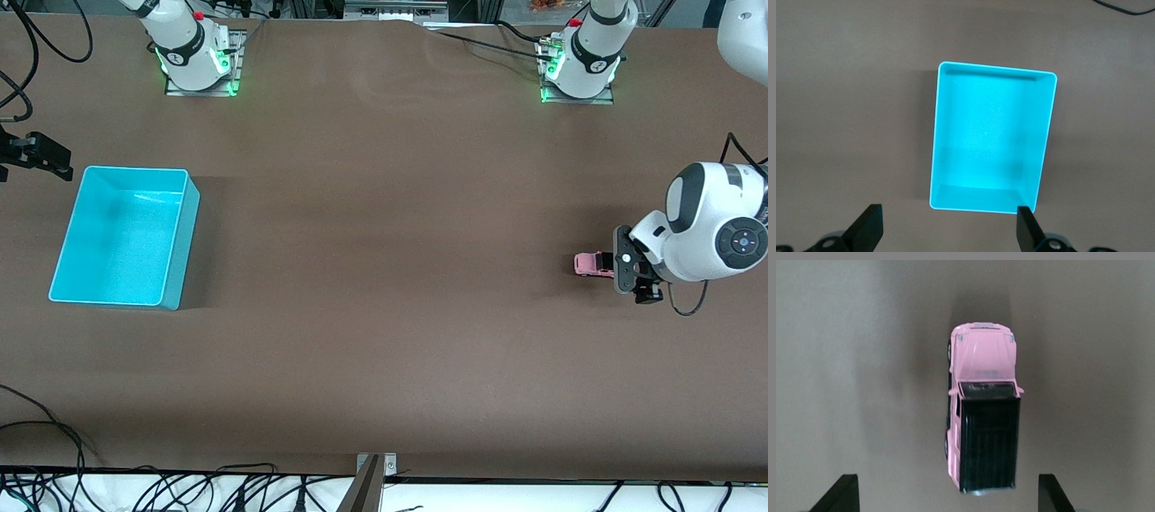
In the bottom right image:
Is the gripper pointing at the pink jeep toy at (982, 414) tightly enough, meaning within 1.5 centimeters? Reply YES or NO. NO
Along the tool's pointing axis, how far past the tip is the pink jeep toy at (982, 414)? Roughly 1.8 inches ahead of the tips.
